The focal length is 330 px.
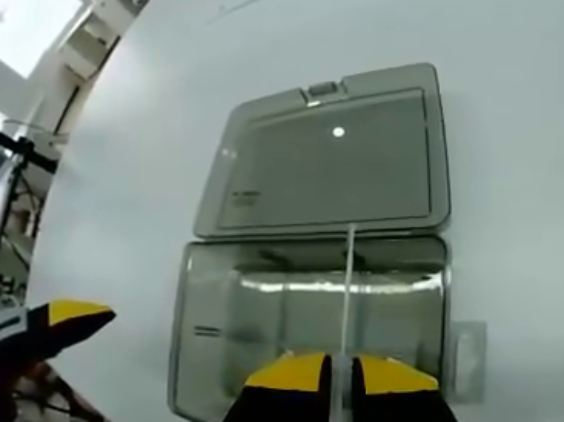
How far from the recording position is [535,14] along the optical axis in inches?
6.92

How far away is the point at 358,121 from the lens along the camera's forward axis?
20.2 cm

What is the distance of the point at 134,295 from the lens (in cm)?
30.3

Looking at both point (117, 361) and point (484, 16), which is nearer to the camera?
point (484, 16)

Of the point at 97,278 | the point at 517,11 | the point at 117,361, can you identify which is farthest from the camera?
the point at 97,278

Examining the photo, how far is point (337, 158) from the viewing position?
0.198 m

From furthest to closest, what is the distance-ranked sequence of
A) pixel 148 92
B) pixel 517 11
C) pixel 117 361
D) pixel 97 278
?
pixel 148 92 > pixel 97 278 > pixel 117 361 > pixel 517 11

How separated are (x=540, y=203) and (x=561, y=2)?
213mm

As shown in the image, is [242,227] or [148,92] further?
[148,92]

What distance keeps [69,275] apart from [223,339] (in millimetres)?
343

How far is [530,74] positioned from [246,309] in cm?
26.7

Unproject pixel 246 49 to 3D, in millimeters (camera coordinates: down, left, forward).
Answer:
(-190, 48, 353)

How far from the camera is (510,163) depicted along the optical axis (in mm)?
160

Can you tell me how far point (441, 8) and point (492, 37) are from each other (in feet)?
0.210

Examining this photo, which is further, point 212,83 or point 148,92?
point 148,92

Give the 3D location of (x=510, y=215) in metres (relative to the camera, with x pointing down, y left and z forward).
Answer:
(0.003, -0.128, 0.151)

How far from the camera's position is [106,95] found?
599 mm

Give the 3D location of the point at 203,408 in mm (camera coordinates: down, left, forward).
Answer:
(125, 56, 178)

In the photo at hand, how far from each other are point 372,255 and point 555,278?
106 millimetres

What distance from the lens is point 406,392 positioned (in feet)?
0.257

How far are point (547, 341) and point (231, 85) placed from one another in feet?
1.177

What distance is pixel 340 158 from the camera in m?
0.197

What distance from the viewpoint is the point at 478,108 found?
0.182 m
